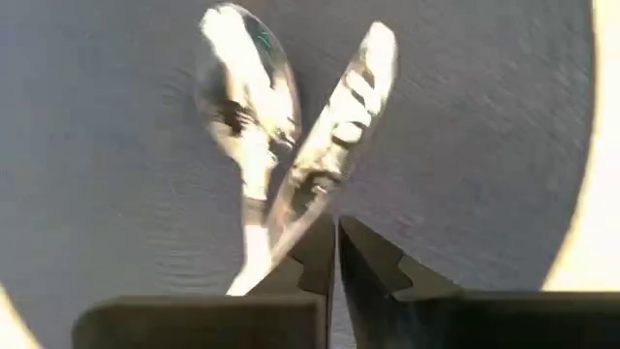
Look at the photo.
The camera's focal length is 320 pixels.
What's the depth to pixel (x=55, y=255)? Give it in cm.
21.9 centimeters
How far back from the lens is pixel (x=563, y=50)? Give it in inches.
4.7 inches
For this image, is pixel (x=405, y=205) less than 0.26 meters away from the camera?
yes
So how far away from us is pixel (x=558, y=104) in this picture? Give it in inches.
4.8 inches
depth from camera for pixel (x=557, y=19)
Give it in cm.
11.9 centimeters
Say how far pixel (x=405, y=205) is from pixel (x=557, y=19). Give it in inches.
3.6 inches
